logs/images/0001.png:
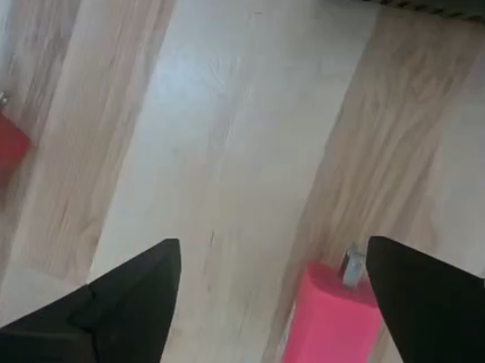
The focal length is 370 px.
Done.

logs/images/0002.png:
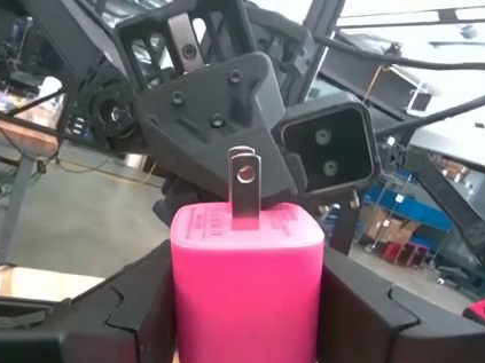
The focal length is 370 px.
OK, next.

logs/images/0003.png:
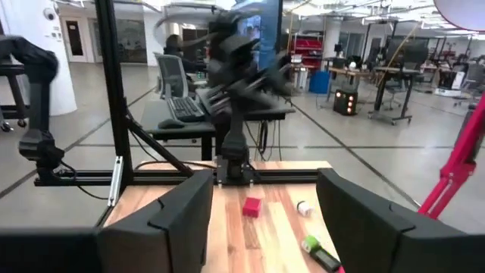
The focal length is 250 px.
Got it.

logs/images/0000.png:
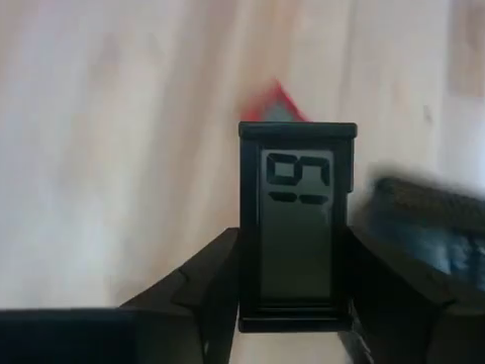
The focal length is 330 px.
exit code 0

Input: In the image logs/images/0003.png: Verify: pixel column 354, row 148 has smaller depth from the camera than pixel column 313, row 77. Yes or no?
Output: Yes
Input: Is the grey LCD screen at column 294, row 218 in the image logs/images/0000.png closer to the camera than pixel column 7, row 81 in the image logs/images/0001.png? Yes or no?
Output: Yes
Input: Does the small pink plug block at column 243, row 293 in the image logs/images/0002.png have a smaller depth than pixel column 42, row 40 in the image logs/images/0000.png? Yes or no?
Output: Yes
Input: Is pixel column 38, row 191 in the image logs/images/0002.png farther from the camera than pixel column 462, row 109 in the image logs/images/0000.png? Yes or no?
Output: Yes
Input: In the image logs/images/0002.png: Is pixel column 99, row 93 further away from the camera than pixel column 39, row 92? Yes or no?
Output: No
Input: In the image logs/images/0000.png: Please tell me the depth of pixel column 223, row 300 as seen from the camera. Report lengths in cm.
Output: ~7.3 centimeters
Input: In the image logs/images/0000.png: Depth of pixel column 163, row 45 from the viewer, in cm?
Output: ~23.2 centimeters
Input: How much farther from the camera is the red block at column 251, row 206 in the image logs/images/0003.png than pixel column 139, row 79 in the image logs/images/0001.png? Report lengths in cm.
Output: 52.3 centimeters
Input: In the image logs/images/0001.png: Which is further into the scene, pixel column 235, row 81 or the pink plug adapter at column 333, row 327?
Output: Pixel column 235, row 81
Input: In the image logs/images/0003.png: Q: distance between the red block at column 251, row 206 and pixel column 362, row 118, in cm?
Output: ~517.0 centimeters
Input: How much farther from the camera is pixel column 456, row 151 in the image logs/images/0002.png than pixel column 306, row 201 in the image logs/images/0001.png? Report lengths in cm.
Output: 515.1 centimeters
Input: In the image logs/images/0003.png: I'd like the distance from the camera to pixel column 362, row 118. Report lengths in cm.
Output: ~517.8 centimeters
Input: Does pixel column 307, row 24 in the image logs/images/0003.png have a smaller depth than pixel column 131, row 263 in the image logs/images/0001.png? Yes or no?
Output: No
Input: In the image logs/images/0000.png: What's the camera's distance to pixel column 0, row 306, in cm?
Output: ~19.2 centimeters
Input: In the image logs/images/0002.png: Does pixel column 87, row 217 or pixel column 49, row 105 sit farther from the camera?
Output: Pixel column 87, row 217
